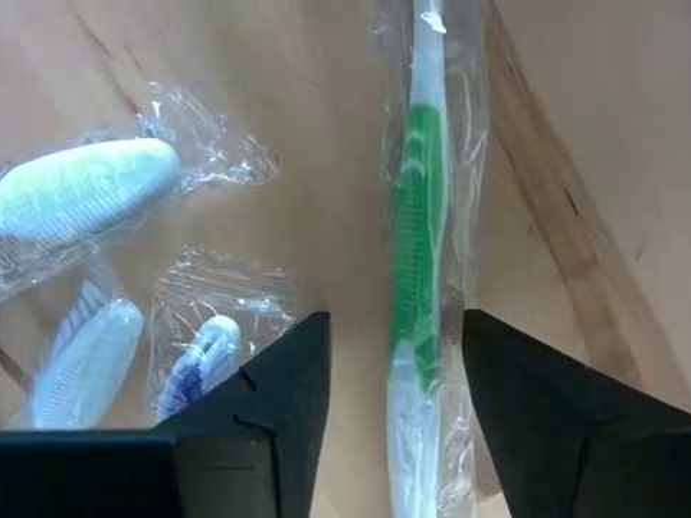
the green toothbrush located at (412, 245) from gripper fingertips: 2.5 cm
